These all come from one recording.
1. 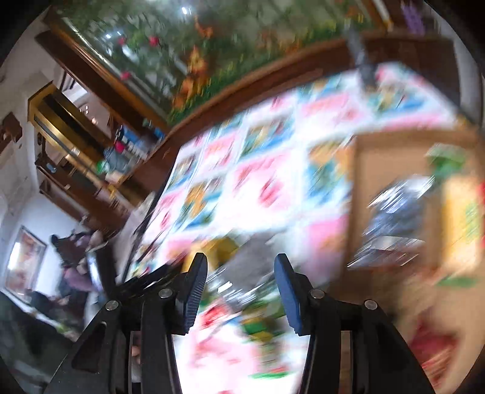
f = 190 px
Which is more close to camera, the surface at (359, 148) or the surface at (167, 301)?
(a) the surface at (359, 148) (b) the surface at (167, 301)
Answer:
b
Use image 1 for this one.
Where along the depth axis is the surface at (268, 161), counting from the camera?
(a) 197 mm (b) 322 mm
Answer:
b
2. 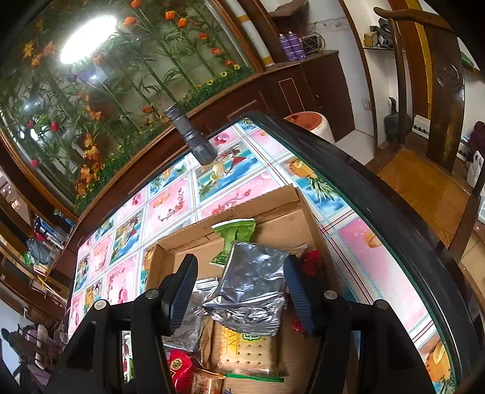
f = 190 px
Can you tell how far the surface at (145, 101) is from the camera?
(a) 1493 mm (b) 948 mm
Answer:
b
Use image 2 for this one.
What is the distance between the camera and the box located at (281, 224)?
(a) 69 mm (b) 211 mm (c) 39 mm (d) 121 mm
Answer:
b
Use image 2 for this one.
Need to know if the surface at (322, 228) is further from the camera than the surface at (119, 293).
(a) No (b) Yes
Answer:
a
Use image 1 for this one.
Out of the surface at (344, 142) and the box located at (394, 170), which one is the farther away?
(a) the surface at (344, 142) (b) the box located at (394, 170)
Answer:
a
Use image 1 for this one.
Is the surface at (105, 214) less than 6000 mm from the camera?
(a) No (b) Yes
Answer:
b
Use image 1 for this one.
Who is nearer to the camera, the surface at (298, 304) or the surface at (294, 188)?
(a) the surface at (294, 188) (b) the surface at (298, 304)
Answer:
b
